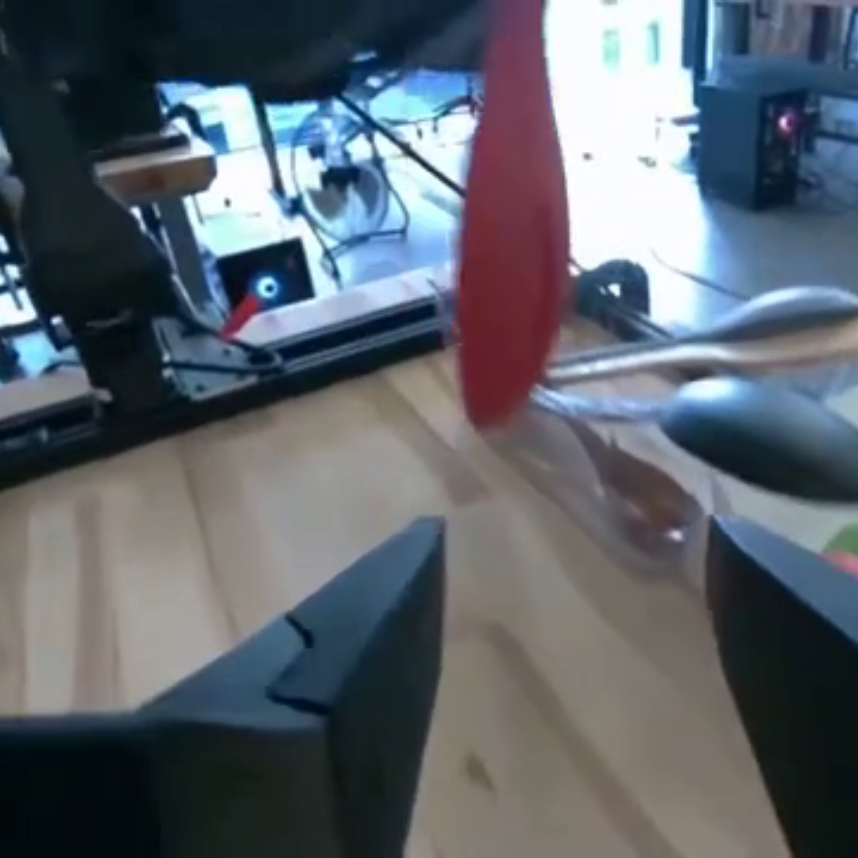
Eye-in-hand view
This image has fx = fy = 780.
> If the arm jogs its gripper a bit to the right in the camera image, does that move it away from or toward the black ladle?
toward
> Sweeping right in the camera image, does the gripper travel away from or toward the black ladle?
toward
